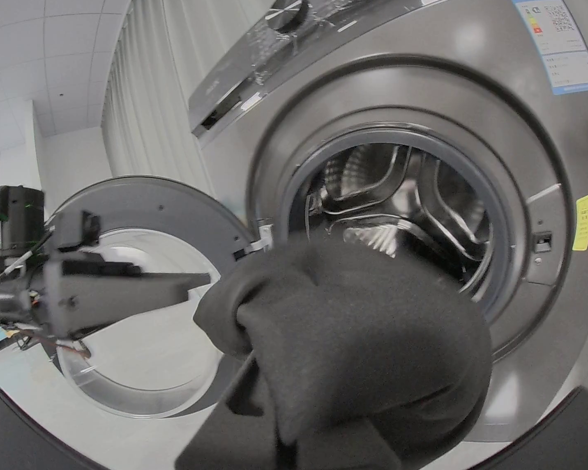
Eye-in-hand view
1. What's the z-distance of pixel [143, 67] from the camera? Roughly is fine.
120 cm
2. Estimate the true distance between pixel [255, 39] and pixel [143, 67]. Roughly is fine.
187 cm
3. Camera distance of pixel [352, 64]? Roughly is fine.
18 cm
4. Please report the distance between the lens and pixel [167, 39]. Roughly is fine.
90 cm
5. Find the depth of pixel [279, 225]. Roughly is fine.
35 cm
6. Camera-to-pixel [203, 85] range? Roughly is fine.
33 cm
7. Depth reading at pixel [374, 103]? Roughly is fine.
20 cm
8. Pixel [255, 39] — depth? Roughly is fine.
23 cm
